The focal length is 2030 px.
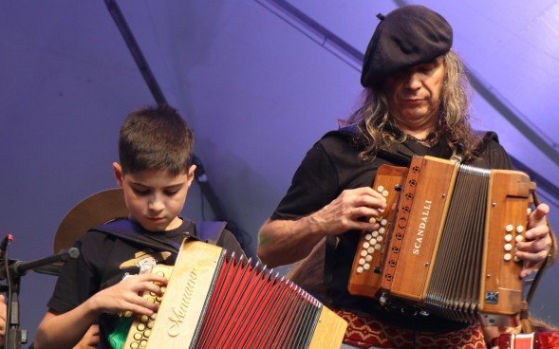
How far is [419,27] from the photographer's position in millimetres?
6304

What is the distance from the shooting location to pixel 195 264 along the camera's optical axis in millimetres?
5421

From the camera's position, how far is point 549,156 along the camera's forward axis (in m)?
12.7

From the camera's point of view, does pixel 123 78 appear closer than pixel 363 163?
No

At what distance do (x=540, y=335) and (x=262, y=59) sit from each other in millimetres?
5378

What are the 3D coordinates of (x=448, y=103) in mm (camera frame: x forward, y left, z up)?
(6340, -528, 221)

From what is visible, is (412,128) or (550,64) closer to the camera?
(412,128)

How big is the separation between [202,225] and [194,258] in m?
0.92

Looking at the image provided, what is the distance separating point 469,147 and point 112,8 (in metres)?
7.05

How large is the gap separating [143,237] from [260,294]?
51 centimetres

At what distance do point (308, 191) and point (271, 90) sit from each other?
22.5 feet

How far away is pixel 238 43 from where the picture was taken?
42.7 feet

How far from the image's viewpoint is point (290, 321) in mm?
5684

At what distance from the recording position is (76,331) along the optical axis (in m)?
5.58

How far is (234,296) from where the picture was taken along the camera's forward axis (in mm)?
5584

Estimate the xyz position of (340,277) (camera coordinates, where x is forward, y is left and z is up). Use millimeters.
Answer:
(5938, -178, -302)

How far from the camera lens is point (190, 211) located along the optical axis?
1328 centimetres

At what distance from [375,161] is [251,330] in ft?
2.69

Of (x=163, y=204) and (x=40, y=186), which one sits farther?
(x=40, y=186)

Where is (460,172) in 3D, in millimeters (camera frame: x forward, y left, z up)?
(5913, -528, 7)

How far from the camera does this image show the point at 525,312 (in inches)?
230
